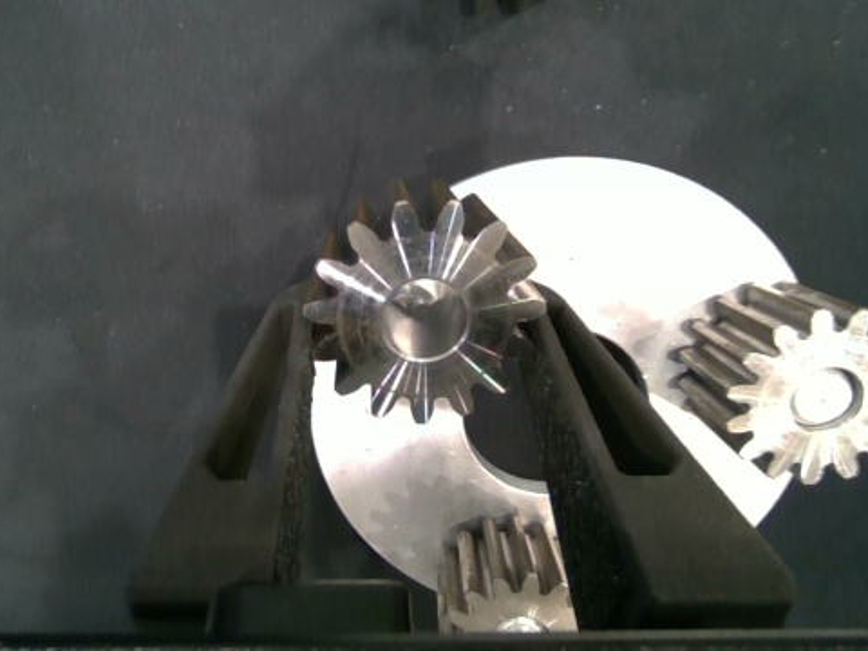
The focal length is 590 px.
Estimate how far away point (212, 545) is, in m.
0.068
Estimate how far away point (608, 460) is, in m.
0.079
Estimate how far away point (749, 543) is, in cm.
6.7
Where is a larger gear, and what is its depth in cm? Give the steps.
Position in the image: (418, 331)
Opposite edges: (342, 352), (530, 258)
Apparent size = sqrt((530 - 342)**2 + (352 - 258)**2) = 210 px
Physical size ~ 3.7 cm
Depth = focal length * physical size / apparent size = 590 * 3.7 / 210 = 10.4 cm
